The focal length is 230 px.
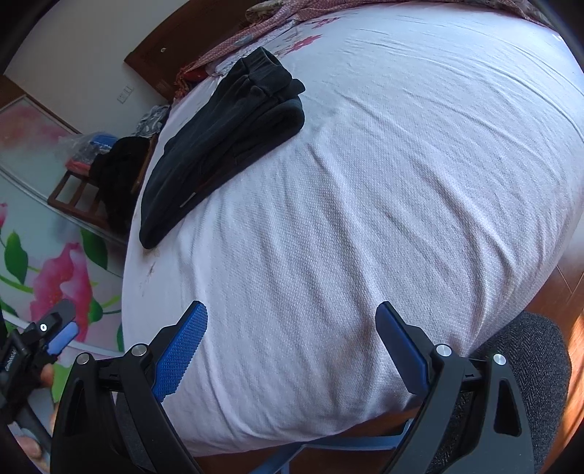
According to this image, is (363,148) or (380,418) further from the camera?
(363,148)

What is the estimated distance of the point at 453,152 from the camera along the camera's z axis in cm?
12.1

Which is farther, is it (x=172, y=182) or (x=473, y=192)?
(x=172, y=182)

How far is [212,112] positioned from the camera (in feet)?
0.880

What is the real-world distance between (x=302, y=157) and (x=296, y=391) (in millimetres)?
187

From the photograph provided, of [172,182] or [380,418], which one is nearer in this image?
[380,418]

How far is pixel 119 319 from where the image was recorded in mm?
929

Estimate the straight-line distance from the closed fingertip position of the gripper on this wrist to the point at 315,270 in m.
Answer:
0.030

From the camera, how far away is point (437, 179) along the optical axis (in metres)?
0.122

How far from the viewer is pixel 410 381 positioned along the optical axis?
6.6 centimetres

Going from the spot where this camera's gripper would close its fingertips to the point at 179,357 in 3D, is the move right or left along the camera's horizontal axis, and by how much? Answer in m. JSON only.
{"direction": "left", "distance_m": 0.048}

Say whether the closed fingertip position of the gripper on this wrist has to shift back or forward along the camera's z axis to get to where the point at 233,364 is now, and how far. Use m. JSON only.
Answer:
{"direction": "forward", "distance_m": 0.023}

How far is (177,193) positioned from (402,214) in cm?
24.2

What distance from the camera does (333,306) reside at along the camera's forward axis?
132mm

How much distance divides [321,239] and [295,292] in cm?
4.0

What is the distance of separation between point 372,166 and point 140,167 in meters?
1.106

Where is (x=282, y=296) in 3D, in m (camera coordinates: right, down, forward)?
(-0.007, 0.036, 0.153)

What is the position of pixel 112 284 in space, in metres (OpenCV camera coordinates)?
(-1.059, 0.237, 1.003)

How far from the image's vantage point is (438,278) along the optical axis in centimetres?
10.6

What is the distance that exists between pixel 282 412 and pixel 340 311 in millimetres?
85

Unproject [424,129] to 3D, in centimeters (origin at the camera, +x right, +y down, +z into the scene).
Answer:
(10.4, -9.0, 13.9)

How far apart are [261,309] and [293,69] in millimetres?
396

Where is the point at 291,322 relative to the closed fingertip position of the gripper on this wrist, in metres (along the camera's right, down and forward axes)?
(-0.002, 0.015, 0.014)

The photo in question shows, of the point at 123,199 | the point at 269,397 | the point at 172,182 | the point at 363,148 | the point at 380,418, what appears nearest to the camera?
the point at 380,418

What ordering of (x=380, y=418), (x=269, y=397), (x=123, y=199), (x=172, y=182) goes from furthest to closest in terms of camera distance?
(x=123, y=199) → (x=172, y=182) → (x=269, y=397) → (x=380, y=418)

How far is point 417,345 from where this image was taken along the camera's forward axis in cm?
7.0

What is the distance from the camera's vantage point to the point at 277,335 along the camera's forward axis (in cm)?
14.5
